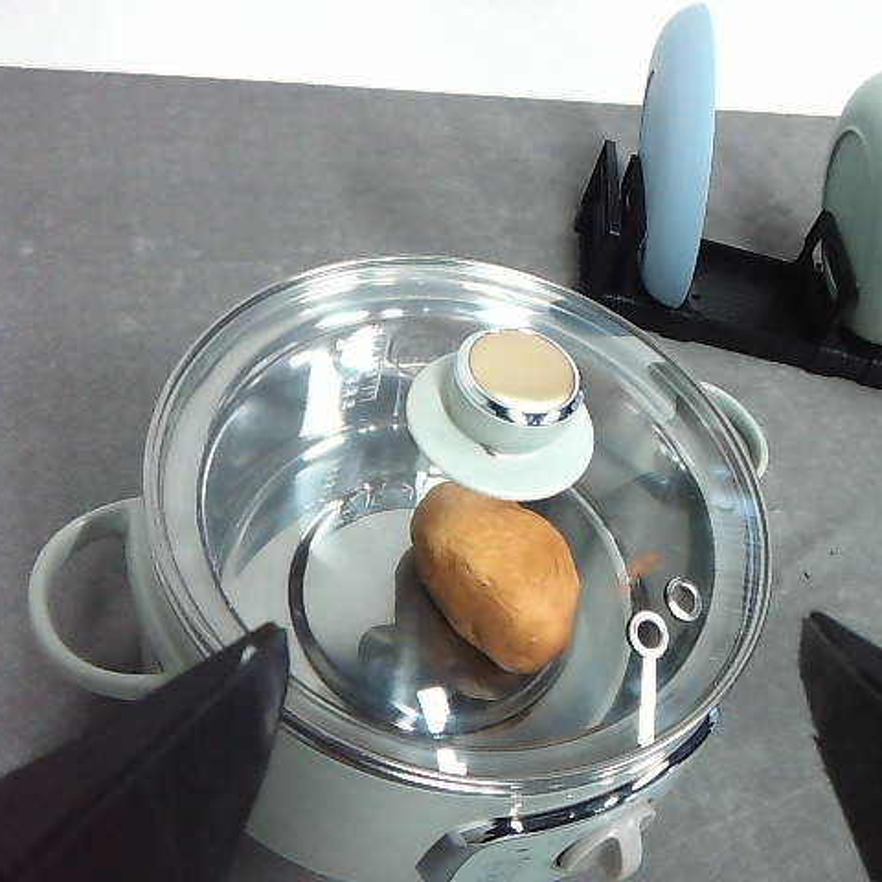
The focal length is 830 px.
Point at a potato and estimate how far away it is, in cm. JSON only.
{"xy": [498, 574], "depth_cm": 35.1}
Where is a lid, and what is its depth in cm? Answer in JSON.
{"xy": [289, 473], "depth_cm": 38.1}
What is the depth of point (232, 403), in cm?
33.2
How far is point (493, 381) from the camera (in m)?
0.28
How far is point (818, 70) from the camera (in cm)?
94.4
